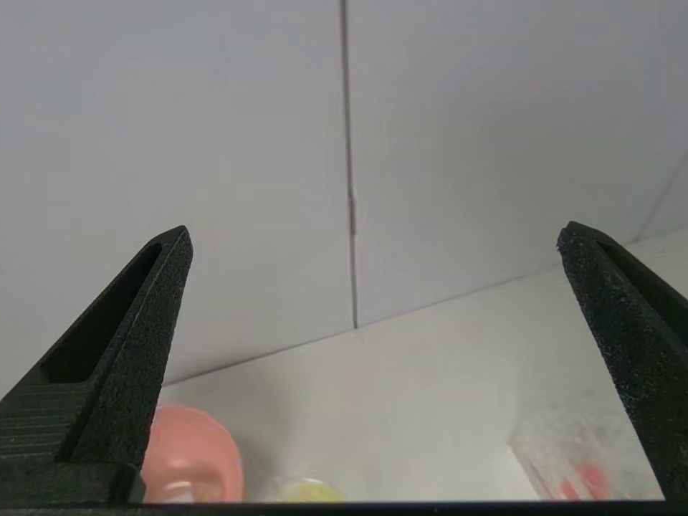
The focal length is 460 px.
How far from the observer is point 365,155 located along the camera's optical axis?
1.203ft

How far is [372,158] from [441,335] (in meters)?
0.253

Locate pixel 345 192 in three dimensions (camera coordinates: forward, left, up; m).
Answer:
(0.387, -0.001, 0.055)

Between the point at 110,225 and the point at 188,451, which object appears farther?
the point at 188,451

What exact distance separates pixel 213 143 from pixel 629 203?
483 millimetres

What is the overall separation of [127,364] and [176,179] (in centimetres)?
27.0

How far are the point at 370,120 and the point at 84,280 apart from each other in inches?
10.14

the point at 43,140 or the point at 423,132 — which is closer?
the point at 43,140

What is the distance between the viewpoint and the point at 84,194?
0.311m

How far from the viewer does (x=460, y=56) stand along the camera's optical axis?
0.330 m

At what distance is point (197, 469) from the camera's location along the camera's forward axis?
16.73 inches

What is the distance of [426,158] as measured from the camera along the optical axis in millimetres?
391

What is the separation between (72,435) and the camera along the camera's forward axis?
6.4cm

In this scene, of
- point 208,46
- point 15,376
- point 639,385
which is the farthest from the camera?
point 15,376

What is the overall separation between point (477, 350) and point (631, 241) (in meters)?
0.277

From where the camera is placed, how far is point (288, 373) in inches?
20.10

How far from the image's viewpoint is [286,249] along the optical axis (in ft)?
1.355

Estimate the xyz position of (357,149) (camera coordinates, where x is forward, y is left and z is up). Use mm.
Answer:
(360, -11, 85)

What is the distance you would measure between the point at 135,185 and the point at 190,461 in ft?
0.861

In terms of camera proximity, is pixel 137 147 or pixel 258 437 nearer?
pixel 137 147

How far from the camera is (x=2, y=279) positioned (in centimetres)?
33.9

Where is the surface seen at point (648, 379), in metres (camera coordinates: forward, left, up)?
(0.083, -0.055, -0.022)

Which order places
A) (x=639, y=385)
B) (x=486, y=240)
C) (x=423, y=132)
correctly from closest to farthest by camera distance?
(x=639, y=385) < (x=423, y=132) < (x=486, y=240)
